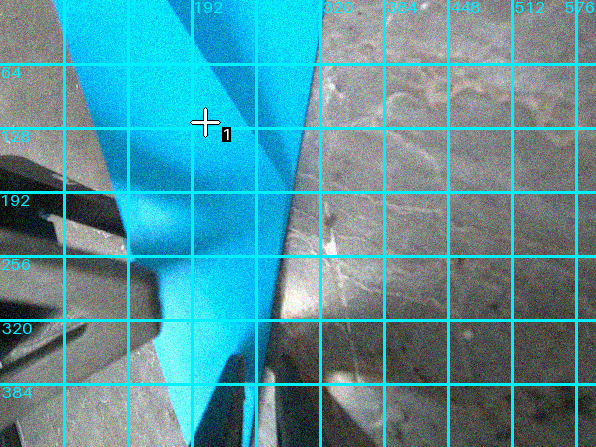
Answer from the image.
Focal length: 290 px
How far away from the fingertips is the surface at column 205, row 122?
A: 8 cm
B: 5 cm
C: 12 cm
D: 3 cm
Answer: A: 8 cm
